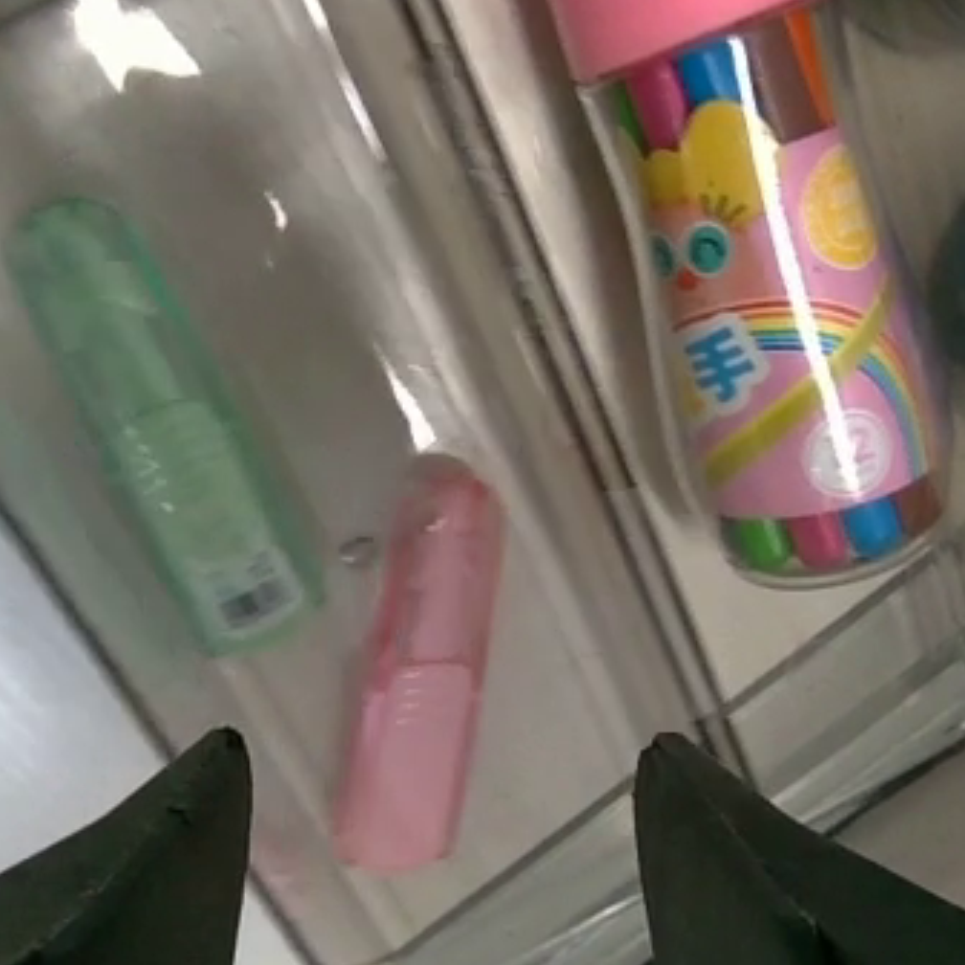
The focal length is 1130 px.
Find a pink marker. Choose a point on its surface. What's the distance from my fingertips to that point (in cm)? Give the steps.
Where the fingertips would meet: at (441, 761), depth ≈ 14.9 cm
Pink marker: at (432, 627), depth ≈ 23.6 cm
Ahead = object depth - fingertip depth = 23.6 - 14.9 = 8.7 cm
Right of the fingertips ≈ -0.4 cm
Down from the fingertips ≈ -1.5 cm
Straight-line distance = √(ahead² + right² + down²) = √(8.7² + (-0.4)² + (-1.5)²) = 8.8 cm
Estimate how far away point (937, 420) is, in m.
0.20
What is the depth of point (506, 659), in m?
0.24
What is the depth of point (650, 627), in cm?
24.9
